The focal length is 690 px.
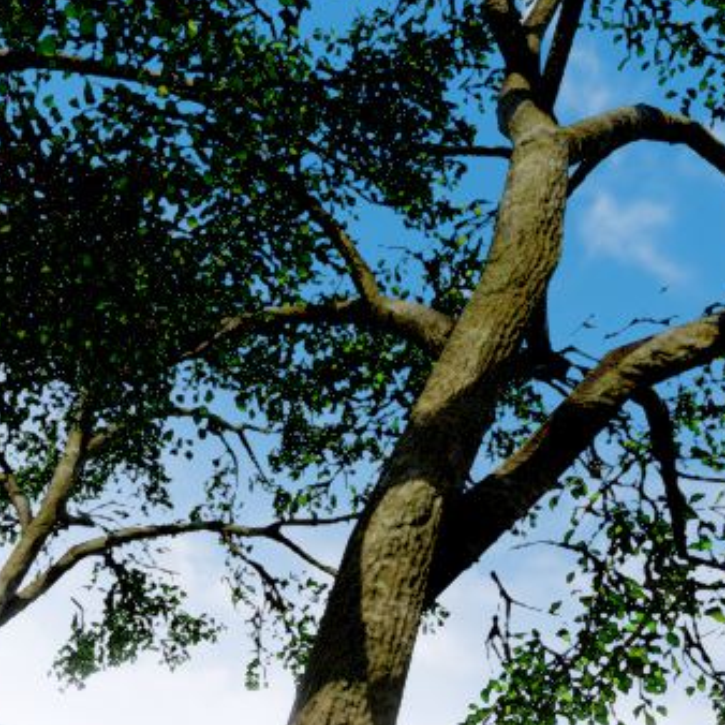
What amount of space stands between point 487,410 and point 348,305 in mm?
4803

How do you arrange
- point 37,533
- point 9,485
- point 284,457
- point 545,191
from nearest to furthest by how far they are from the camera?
point 545,191 < point 37,533 < point 9,485 < point 284,457

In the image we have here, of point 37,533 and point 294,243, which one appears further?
point 37,533

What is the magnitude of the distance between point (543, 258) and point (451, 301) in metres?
7.12

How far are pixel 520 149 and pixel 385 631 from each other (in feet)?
18.7

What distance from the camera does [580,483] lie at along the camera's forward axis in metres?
9.78

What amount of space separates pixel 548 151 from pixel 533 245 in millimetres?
1662

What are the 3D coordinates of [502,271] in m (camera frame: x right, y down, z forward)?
(1.26, -0.76, 6.64)

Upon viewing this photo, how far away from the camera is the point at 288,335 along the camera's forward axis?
35.1 ft

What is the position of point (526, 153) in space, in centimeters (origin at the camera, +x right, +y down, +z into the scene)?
(171, -212, 801)

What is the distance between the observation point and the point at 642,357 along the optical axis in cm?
629

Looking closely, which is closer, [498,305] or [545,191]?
[498,305]

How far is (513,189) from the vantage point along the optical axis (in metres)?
7.57

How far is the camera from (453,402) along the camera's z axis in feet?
18.8

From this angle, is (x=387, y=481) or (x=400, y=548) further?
(x=387, y=481)

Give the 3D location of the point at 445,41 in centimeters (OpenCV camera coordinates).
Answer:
(160, -635, 1568)

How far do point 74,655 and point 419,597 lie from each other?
87.4 feet

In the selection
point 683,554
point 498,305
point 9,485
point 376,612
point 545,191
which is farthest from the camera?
point 9,485

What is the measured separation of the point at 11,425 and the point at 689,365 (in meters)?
13.7

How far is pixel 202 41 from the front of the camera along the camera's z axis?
10.1 meters

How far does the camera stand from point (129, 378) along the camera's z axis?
31.5 ft

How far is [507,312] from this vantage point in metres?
6.32

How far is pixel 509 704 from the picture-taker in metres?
10.4
